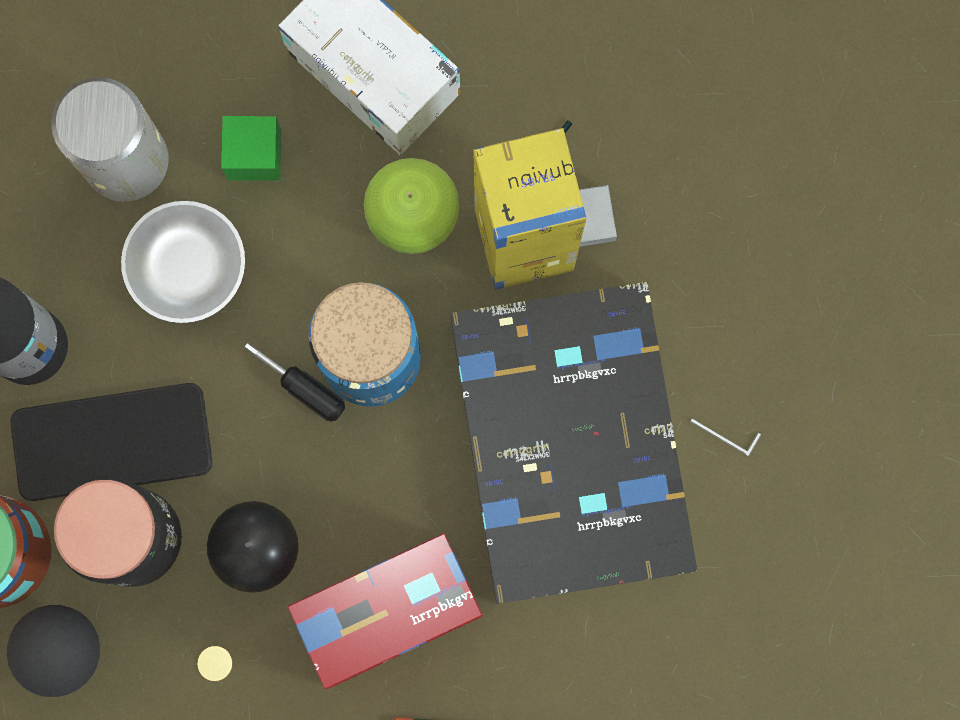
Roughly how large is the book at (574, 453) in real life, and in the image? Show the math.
Real size ≈ 21.7 cm
Edge pixels: (550, 297), (596, 587)
Apparent size = sqrt((596 - 550)^2 + (587 - 297)^2) = 294 px
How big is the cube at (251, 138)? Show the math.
Real size ≈ 4.9 cm
Edge pixels: (251, 116), (251, 180)
Apparent size = 180 - 116 = 64 px
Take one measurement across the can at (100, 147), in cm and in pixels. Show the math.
Real size ≈ 6.3 cm
Edge pixels: (77, 168), (144, 110)
Apparent size = sqrt((144 - 77)^2 + (168 - 110)^2) = 89 px
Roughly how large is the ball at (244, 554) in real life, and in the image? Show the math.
Real size ≈ 6.5 cm
Edge pixels: (220, 579), (284, 515)
Apparent size = sqrt((284 - 220)^2 + (579 - 515)^2) = 91 px
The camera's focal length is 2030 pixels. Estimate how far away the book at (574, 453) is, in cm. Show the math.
Distance = focal length * real size / apparent size = 2030 * 21.7 / 294 = 149.8 cm
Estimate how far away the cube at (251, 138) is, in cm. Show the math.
Distance = focal length * real size / apparent size = 2030 * 4.9 / 64 = 155.4 cm
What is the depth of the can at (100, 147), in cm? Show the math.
Distance = focal length * real size / apparent size = 2030 * 6.3 / 89 = 143.7 cm
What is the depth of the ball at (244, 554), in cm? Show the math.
Distance = focal length * real size / apparent size = 2030 * 6.5 / 91 = 145.0 cm
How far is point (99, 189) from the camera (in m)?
1.518
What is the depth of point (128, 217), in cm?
155.1
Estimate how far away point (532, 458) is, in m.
1.494
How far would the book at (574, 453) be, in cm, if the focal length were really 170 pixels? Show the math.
Distance = focal length * real size / apparent size = 170 * 21.7 / 294 = 12.5 cm
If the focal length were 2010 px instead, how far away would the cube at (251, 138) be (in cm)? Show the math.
Distance = focal length * real size / apparent size = 2010 * 4.9 / 64 = 153.9 cm
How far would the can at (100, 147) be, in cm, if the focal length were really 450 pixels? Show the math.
Distance = focal length * real size / apparent size = 450 * 6.3 / 89 = 31.9 cm
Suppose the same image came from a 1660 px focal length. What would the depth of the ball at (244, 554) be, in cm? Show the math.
Distance = focal length * real size / apparent size = 1660 * 6.5 / 91 = 118.6 cm
